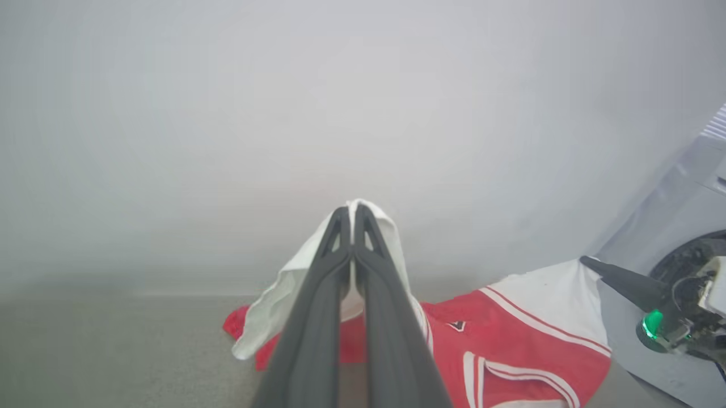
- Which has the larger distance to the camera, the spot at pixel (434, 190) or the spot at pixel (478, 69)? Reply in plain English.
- Of the two, the spot at pixel (434, 190) and the spot at pixel (478, 69), the farther is the spot at pixel (434, 190).
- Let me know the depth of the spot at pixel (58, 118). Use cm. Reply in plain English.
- From where the picture was taken, the spot at pixel (58, 118) is about 36.9 cm away.
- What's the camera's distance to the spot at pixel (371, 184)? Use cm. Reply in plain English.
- Measured from the camera, the spot at pixel (371, 184) is 56.4 cm away.
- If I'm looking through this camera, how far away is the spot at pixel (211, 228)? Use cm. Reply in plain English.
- Seen from the camera, the spot at pixel (211, 228) lies at a depth of 50.1 cm.
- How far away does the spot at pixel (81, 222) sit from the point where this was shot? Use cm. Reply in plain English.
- The spot at pixel (81, 222) has a depth from the camera of 43.2 cm.
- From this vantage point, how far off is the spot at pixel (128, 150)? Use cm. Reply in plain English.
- The spot at pixel (128, 150) sits 41.3 cm from the camera.
